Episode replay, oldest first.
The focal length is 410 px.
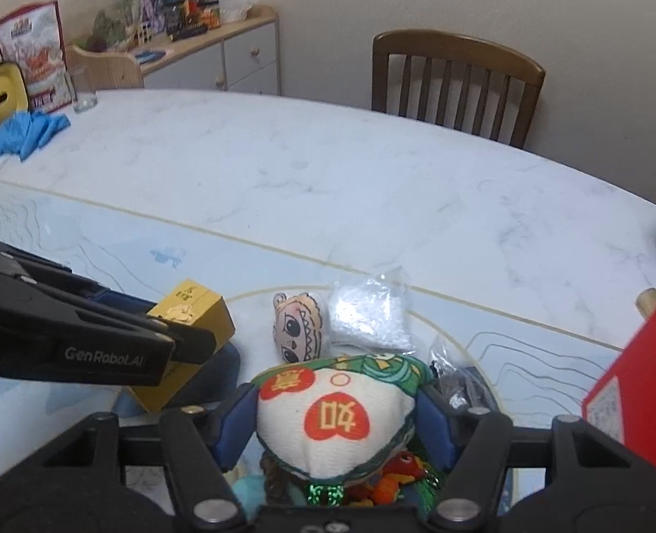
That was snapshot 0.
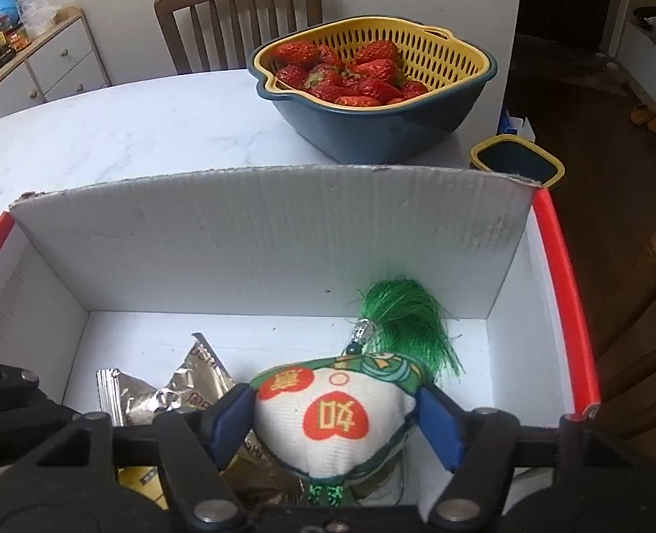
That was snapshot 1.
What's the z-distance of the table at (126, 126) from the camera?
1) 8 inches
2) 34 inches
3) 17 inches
3
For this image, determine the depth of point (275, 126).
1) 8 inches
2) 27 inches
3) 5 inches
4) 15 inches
4
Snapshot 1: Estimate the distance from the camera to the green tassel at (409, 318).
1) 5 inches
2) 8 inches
2
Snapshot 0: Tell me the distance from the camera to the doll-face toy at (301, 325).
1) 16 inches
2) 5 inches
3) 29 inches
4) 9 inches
4
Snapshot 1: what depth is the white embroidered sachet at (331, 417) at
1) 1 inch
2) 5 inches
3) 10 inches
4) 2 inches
2
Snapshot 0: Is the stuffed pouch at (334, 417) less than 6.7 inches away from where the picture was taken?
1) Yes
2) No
1
